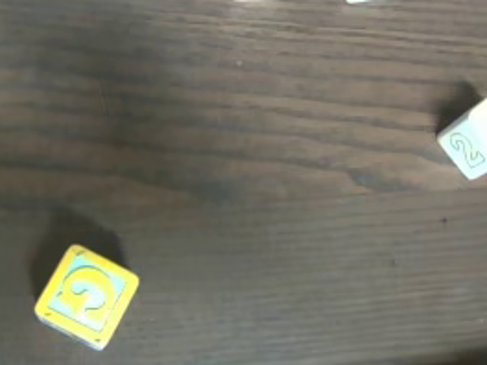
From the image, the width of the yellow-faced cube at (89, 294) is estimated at 3.0cm.
